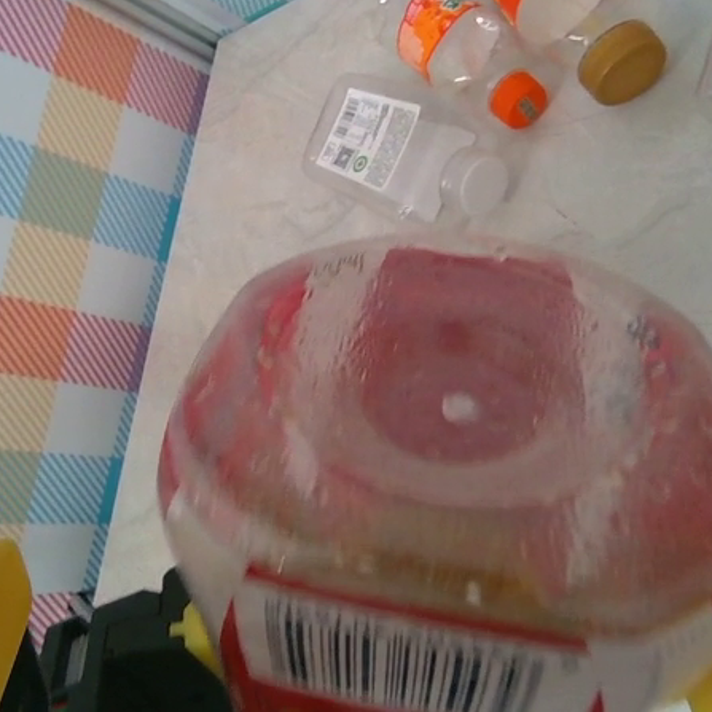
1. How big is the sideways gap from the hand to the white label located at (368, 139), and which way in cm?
Right by 2.5cm
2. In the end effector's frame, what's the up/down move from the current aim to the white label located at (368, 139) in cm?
Up by 0.1cm
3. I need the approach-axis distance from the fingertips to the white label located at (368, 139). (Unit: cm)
37.9cm
